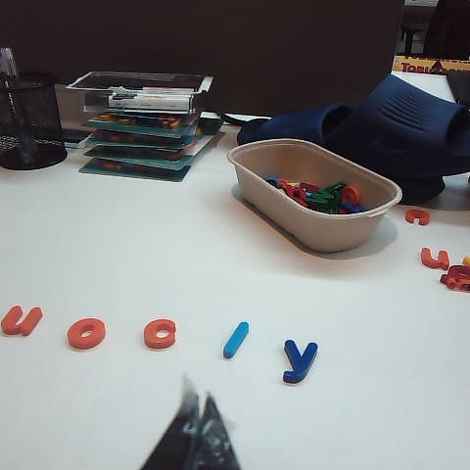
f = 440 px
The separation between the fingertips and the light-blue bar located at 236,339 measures 214 mm.
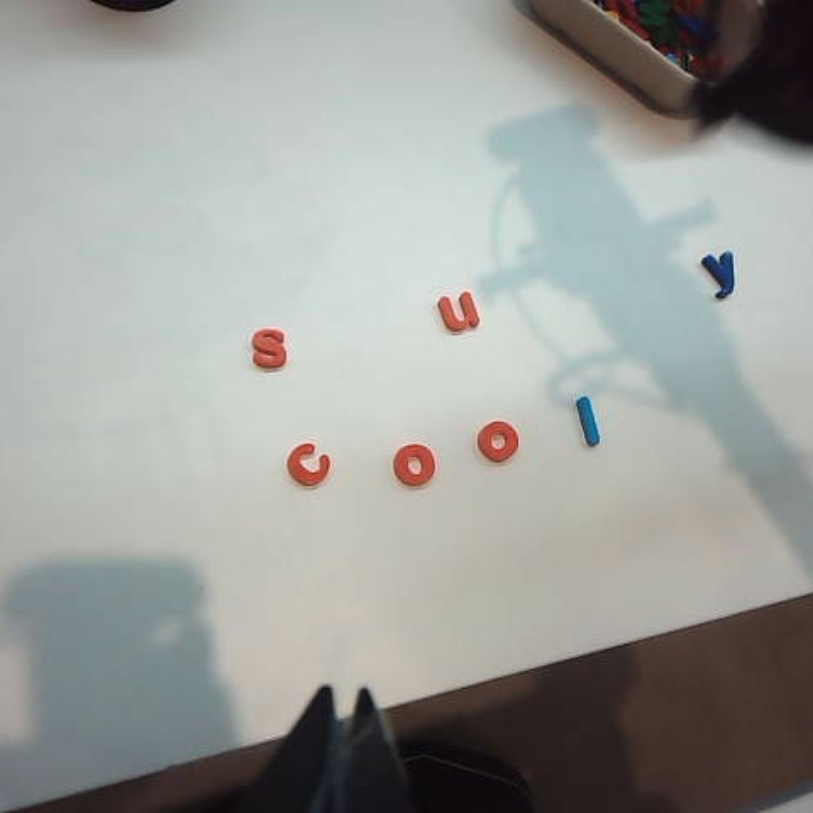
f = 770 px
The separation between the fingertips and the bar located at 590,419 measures 413 mm.
